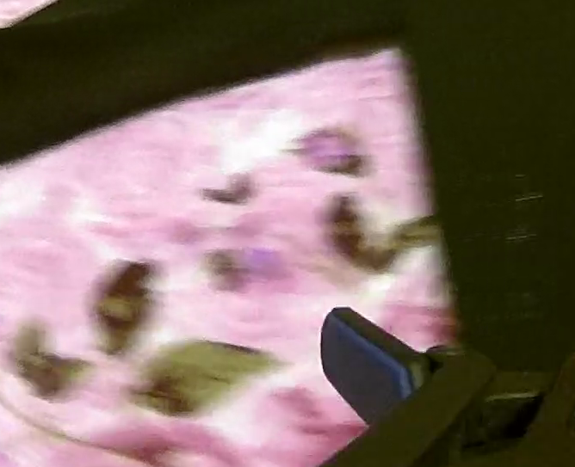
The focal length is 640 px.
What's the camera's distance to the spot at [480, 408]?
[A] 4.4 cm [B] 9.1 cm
B
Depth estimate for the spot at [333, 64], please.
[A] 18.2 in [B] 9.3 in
A
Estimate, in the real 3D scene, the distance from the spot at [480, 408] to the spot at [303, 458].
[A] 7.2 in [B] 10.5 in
B
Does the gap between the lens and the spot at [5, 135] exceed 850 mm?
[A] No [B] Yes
A
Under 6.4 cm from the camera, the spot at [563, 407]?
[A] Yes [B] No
B
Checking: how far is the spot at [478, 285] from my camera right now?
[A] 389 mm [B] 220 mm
A
